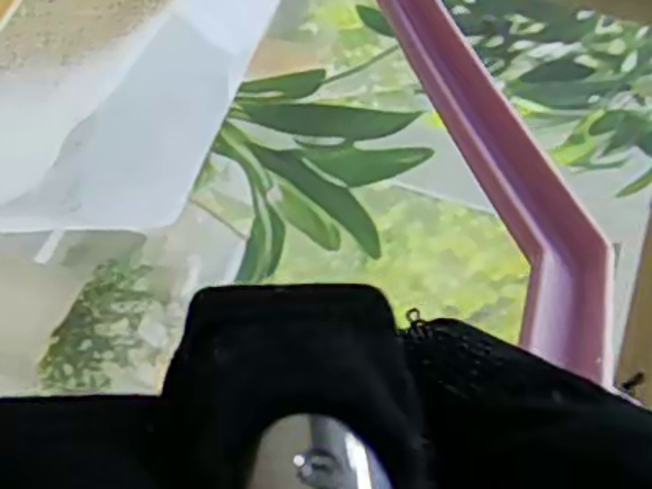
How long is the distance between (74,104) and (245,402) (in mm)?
483

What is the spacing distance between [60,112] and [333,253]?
0.625ft

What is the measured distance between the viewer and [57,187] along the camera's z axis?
1.597ft

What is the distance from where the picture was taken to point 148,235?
18.45 inches

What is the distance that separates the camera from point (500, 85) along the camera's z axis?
57.2cm

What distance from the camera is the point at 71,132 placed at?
0.510m

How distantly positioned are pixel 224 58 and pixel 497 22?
6.72 inches

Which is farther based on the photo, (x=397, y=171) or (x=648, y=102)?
(x=648, y=102)

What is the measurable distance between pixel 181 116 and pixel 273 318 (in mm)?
455

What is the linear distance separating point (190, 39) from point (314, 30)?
0.078 meters

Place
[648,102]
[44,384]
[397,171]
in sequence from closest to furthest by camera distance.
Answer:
[44,384]
[397,171]
[648,102]

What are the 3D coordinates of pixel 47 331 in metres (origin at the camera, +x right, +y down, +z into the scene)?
(-0.144, 0.045, 0.429)

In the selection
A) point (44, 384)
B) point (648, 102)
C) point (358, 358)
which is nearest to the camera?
point (358, 358)

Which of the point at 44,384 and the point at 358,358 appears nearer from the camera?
the point at 358,358

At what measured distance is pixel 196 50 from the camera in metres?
0.553

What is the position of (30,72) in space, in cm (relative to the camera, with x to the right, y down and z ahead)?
(-18.6, -11.1, 52.9)

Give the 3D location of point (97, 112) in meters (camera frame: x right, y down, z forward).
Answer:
(-0.139, -0.082, 0.518)

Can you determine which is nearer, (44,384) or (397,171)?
(44,384)

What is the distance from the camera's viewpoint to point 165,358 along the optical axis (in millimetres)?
425

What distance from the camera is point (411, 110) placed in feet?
1.796

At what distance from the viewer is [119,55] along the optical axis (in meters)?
0.545

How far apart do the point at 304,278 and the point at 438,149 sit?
12.1cm

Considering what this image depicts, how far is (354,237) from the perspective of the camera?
48.5 centimetres
